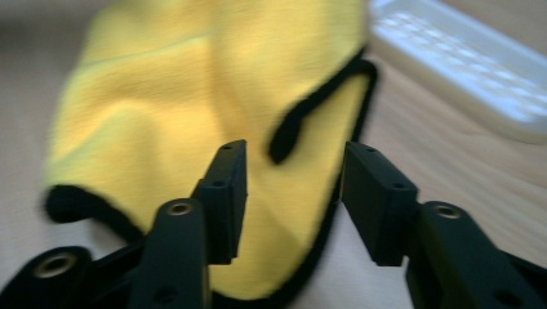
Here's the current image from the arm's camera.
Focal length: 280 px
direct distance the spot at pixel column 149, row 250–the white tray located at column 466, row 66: 9.8in.
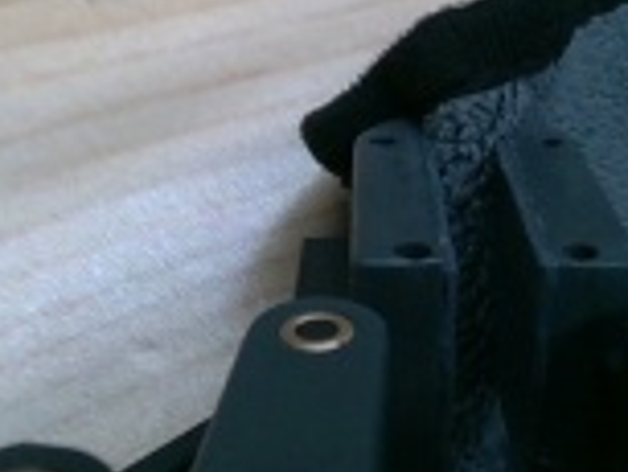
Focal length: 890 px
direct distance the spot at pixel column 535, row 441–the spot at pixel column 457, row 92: 1.5in.
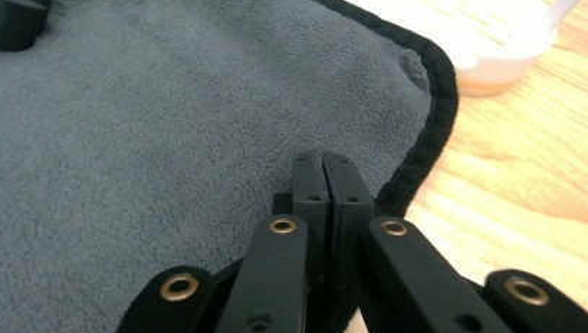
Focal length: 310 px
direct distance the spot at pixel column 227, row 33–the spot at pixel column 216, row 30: 0.2in.
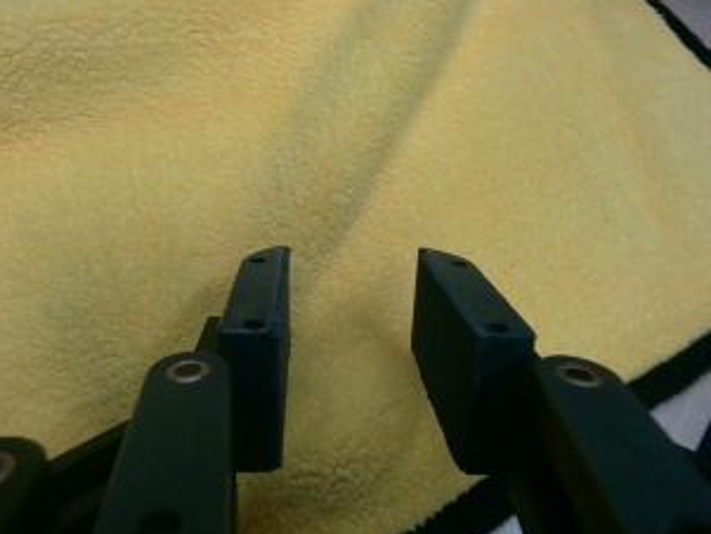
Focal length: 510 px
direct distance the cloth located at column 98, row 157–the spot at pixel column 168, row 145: 0.7in.
